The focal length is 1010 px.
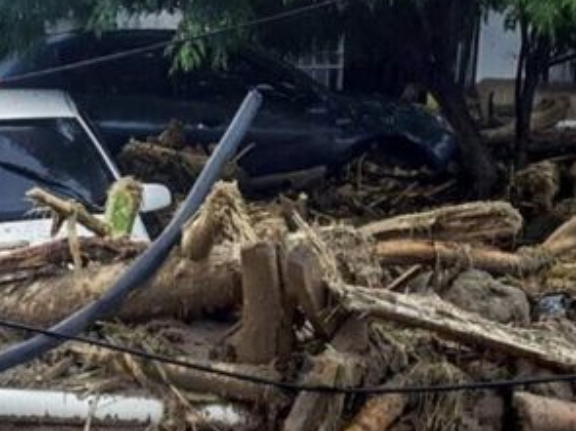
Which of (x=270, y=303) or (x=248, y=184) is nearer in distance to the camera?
(x=270, y=303)

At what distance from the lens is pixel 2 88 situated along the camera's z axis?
774 centimetres

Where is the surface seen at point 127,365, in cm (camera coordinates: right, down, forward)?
(-65, 61, 404)

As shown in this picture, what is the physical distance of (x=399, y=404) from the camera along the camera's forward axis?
3.98 m

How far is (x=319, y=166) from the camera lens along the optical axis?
9412 mm

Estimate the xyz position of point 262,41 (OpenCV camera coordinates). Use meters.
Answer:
(-0.23, -1.56, 9.17)

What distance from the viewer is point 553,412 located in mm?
4086

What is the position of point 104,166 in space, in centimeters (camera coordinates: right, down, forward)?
(-111, -30, 610)

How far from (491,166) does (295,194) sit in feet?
5.73

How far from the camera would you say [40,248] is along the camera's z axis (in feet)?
14.9

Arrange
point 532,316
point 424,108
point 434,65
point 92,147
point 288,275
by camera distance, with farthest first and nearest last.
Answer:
point 424,108
point 434,65
point 92,147
point 532,316
point 288,275

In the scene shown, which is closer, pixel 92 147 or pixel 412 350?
pixel 412 350

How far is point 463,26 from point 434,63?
392 mm

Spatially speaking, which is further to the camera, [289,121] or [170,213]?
[289,121]

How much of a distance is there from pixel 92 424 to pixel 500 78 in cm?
1191

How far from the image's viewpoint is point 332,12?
8.30m

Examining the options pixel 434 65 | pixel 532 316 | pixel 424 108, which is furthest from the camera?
pixel 424 108

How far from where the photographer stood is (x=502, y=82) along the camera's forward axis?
14.8 meters

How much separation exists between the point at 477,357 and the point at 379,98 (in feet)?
20.4

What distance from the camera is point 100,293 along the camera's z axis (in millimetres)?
4316

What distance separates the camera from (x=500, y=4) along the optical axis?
23.6ft

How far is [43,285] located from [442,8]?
186 inches

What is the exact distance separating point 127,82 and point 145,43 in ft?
1.29
